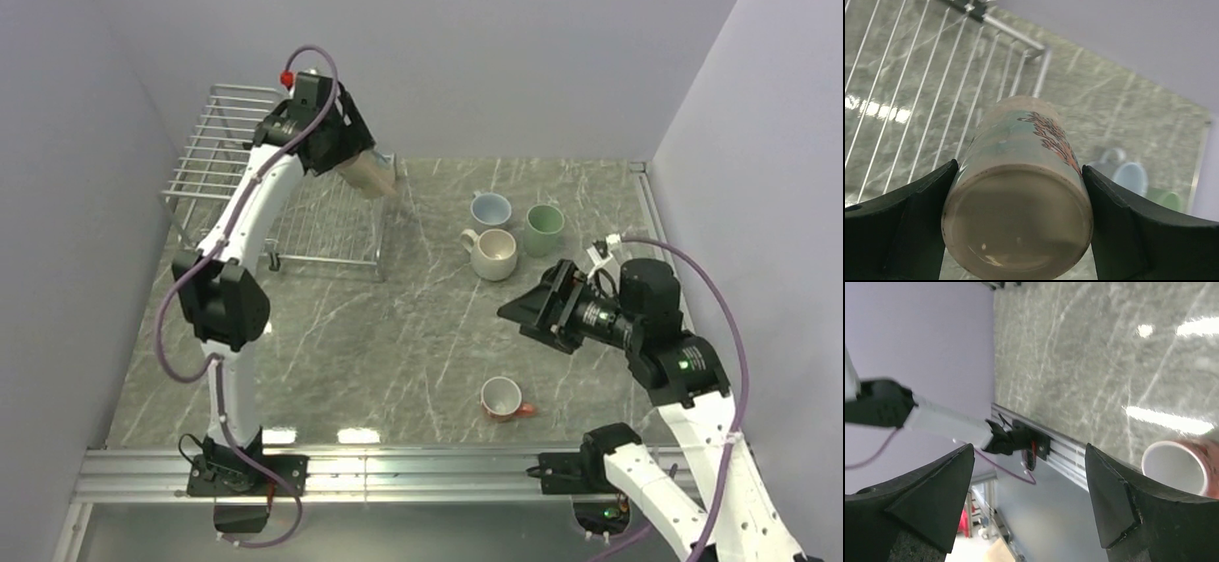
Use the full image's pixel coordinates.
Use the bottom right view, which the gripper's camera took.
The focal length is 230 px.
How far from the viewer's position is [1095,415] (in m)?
0.451

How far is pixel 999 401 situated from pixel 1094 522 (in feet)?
1.745

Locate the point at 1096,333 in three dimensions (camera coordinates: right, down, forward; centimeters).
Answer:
(11.2, -16.2, 42.3)

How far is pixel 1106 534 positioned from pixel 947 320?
811 mm

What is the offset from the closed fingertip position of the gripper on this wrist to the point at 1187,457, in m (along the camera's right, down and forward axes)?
(0.161, 0.019, 0.085)

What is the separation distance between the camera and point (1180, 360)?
0.306 metres

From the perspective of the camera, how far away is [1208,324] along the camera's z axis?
27.6cm

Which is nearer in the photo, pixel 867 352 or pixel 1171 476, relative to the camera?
pixel 1171 476

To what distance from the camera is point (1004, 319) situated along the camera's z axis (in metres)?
0.729

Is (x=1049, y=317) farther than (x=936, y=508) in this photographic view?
Yes

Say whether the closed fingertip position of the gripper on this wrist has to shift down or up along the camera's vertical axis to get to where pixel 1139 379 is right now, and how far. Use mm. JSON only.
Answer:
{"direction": "up", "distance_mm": 84}

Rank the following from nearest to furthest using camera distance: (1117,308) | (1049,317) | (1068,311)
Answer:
(1117,308) < (1068,311) < (1049,317)

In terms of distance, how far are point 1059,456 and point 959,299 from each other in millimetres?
603

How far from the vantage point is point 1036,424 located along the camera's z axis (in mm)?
645

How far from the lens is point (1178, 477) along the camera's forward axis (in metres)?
0.245

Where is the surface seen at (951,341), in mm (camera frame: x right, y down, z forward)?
(-286, -266, 764)

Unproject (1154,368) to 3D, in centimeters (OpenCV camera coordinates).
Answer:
(17.6, -7.8, 33.8)

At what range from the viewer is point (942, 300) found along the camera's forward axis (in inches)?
28.35

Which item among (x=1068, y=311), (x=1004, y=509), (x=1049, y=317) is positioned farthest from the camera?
(x=1004, y=509)

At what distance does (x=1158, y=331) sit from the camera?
32.8cm

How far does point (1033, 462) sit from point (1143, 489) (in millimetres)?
603

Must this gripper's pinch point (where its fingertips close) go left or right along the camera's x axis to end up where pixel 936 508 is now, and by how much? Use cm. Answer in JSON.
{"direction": "left", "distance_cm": 3.6}

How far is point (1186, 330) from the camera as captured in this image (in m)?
0.296

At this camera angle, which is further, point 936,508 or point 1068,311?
point 1068,311

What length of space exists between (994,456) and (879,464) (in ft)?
1.304

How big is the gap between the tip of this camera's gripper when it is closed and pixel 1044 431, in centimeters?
46.3

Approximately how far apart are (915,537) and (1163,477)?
0.260 metres
